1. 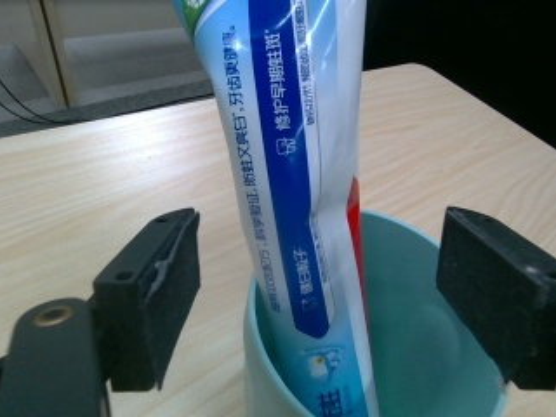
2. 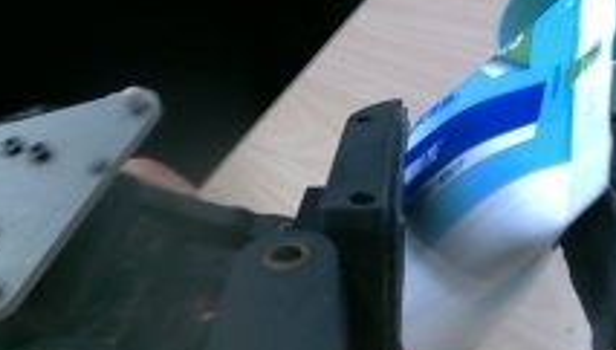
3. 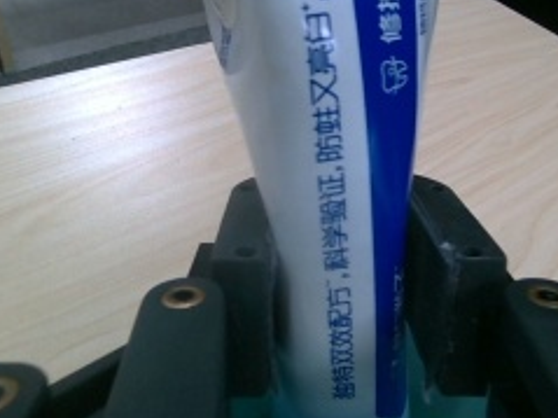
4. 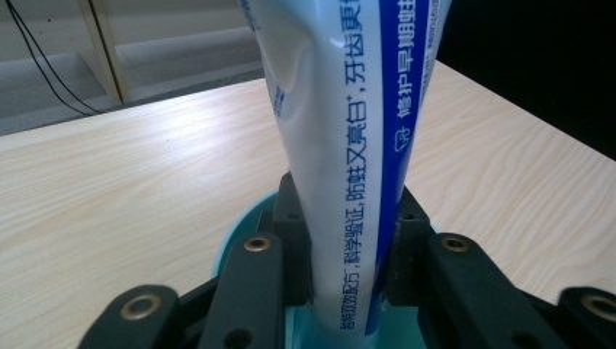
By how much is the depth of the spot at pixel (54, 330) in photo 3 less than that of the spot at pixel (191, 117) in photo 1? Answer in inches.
5.7in
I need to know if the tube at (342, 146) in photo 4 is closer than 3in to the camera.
Yes
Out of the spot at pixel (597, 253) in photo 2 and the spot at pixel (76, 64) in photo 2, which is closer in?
The spot at pixel (597, 253) in photo 2
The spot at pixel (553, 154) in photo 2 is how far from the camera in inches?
3.3in
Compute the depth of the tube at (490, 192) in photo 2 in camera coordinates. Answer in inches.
3.5in
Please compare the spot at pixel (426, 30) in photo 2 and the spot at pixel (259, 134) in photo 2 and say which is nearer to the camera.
The spot at pixel (426, 30) in photo 2
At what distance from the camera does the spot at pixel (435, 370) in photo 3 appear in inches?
3.2in
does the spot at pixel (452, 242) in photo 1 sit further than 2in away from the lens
Yes
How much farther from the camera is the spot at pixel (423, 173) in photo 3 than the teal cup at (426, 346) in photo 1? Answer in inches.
5.3in
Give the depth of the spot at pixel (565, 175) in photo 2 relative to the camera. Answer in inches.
3.2in
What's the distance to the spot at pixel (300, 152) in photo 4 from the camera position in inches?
2.7in
